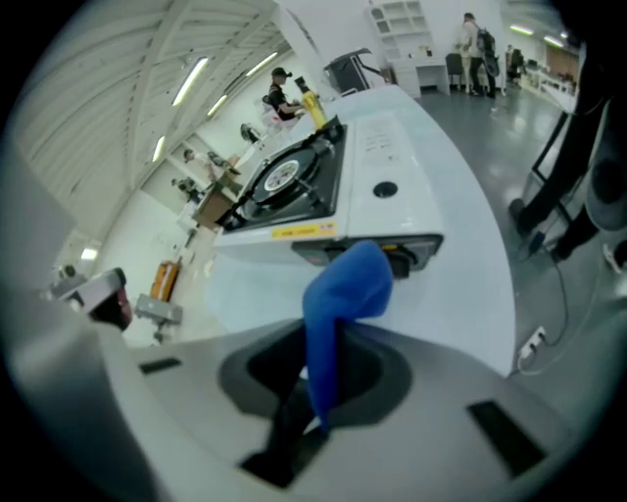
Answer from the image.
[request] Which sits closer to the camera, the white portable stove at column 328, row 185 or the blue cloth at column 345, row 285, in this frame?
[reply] the blue cloth
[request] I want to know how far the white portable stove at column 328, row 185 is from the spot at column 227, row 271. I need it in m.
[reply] roughly 0.305 metres
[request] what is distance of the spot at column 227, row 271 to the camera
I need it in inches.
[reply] roughly 12.4 inches
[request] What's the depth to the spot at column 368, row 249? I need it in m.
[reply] roughly 0.103 metres
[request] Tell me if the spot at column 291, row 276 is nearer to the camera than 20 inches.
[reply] yes
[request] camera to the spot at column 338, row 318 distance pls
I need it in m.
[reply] roughly 0.090 metres
